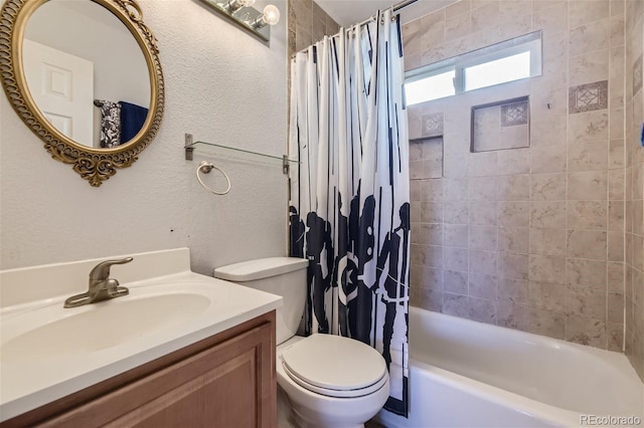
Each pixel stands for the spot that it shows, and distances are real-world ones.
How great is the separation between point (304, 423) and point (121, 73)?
158 centimetres

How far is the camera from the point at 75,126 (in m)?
0.87

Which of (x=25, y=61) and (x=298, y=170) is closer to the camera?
(x=25, y=61)

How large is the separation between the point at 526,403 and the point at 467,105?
1630 millimetres

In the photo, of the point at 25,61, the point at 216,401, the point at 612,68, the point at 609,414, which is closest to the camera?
the point at 216,401

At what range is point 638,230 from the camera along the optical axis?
119cm

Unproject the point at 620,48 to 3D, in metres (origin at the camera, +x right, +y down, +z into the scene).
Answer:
(1.50, -0.83, 1.38)

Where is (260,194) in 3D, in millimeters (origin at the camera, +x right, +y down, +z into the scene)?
(-331, -105, 1460)

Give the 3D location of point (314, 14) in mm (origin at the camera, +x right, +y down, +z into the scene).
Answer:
(-50, -1316, 1797)

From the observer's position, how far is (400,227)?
4.11ft

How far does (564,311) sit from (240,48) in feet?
7.38

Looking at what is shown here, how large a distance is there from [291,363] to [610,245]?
1.70 metres

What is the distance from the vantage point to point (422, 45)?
77.9 inches

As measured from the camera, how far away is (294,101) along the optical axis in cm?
161

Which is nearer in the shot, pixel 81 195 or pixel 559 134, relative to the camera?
pixel 81 195

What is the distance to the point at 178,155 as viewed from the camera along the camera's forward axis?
1.13 m

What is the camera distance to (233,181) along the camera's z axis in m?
1.33

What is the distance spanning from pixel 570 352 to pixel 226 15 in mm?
2443

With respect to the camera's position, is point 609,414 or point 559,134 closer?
point 609,414

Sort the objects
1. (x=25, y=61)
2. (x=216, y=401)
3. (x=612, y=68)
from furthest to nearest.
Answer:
(x=612, y=68), (x=25, y=61), (x=216, y=401)

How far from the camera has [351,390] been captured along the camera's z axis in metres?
0.99

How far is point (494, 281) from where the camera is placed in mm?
1728

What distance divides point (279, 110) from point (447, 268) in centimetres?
152
